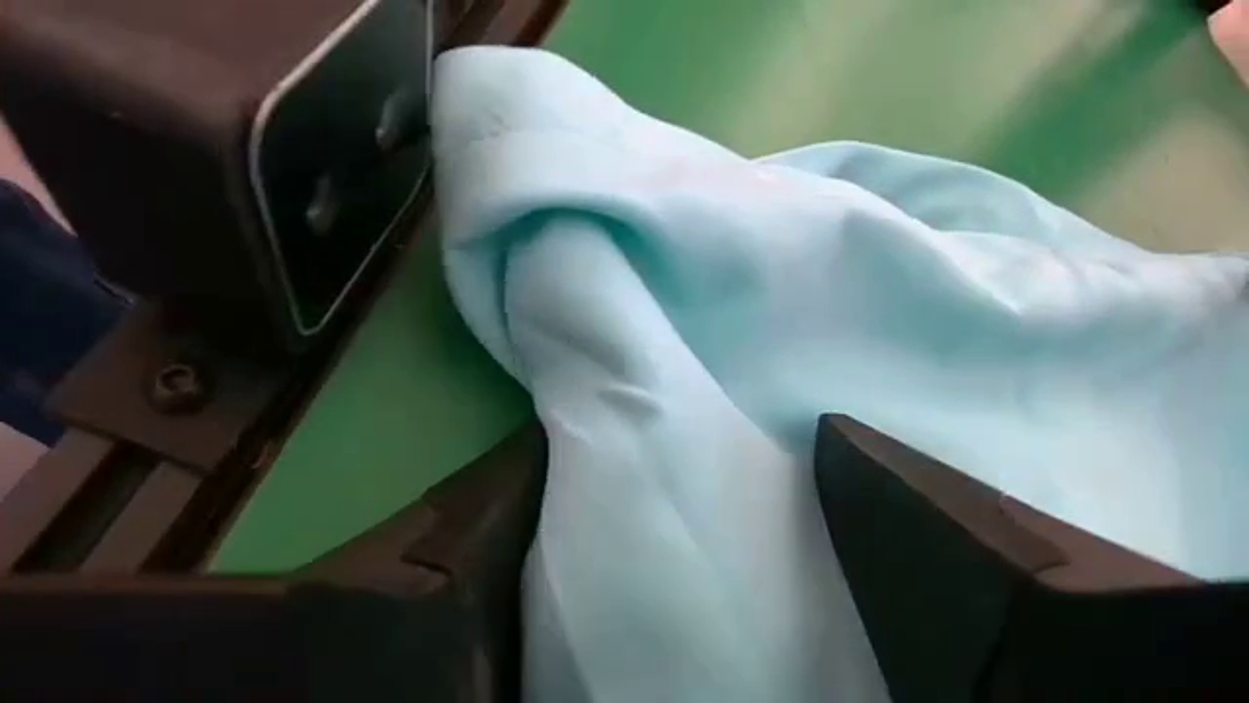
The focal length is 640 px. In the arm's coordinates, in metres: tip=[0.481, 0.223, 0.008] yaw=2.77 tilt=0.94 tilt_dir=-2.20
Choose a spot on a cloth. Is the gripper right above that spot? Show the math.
Cloth: at (713, 293)
Going straight down, the gripper lands at: (685, 461)
Offset right in the picture ≈ 0.001 m
Offset up in the picture ≈ 0.026 m
Picture right, in the arm's axes = (cos(yaw), sin(yaw)) = (cos(2.77), sin(2.77)) = (-0.932, 0.363)
Picture up, in the arm's axes = (-sin(yaw), cos(yaw)) = (-0.363, -0.932)
Move = offset right * picture right + offset up * picture up = 0.001 * (-0.932, 0.363) + 0.026 * (-0.363, -0.932) = (-0.010, -0.024) m
Goal = tip + move = (0.481, 0.223) + (-0.010, -0.024) = (0.471, 0.199) m
Length of the move = sqrt((-0.010)^2 + (-0.024)^2) = 0.026 m
Lined up (within 0.02 m)? 0.026 >= 0.02, so no
